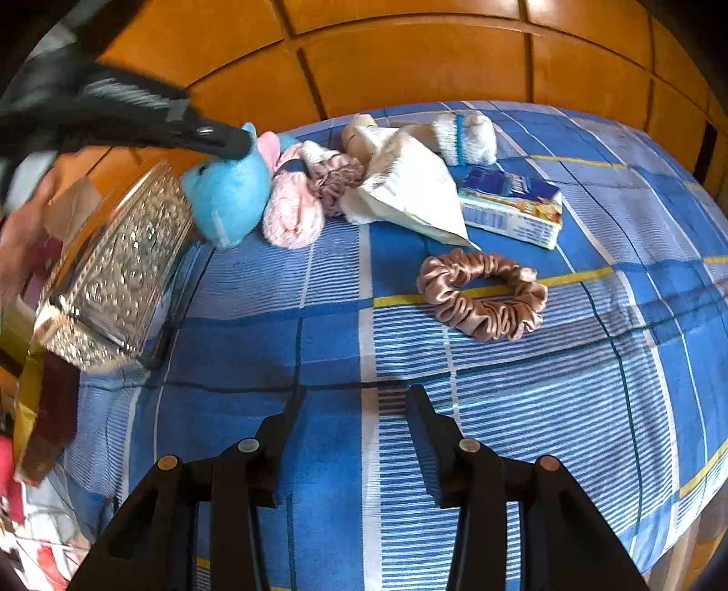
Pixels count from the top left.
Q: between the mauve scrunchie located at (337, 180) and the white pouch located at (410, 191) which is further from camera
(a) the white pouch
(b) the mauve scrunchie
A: b
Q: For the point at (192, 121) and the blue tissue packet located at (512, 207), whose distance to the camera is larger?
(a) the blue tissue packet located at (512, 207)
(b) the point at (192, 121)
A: a
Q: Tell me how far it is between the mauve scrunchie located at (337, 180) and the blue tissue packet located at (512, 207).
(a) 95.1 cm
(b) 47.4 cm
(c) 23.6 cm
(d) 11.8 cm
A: d
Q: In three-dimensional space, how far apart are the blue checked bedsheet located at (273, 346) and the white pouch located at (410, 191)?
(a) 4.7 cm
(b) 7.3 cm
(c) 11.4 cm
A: c
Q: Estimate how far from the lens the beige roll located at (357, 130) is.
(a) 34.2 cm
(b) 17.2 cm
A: b
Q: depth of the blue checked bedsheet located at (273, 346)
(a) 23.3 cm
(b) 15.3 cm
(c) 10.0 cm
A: b
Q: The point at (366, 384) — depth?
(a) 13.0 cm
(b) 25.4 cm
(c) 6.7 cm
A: a
